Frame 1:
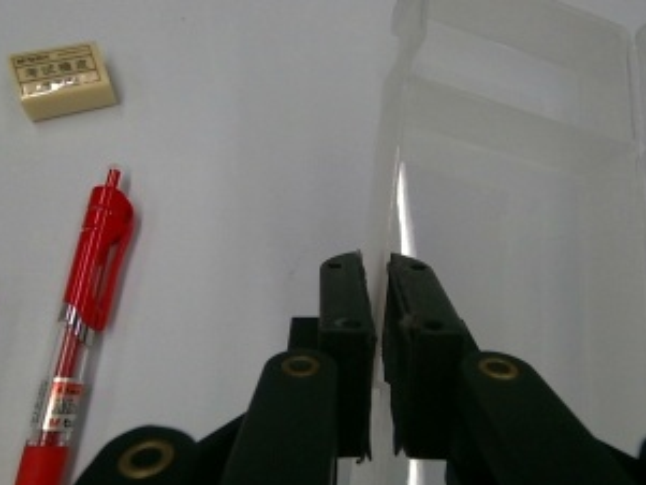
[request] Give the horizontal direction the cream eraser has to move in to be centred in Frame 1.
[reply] Right
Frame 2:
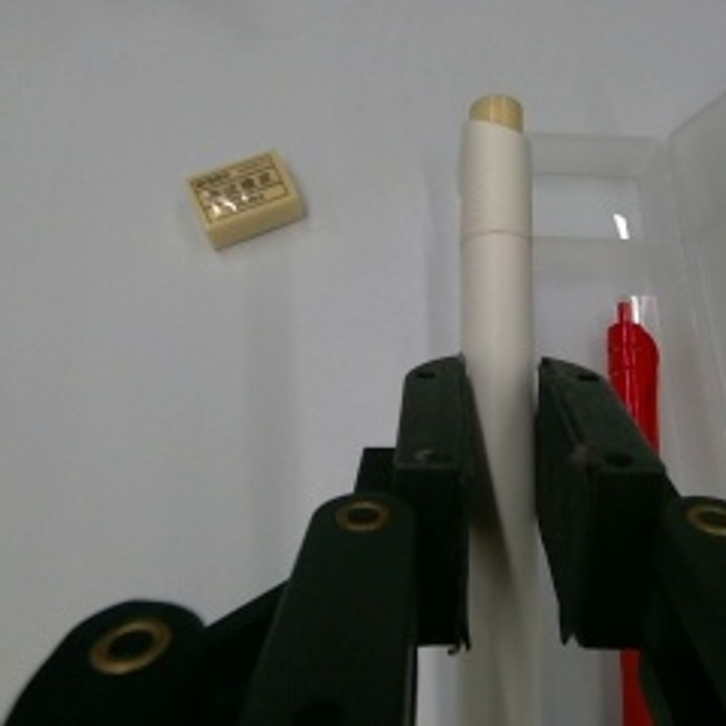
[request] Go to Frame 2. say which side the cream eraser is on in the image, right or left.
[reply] Left
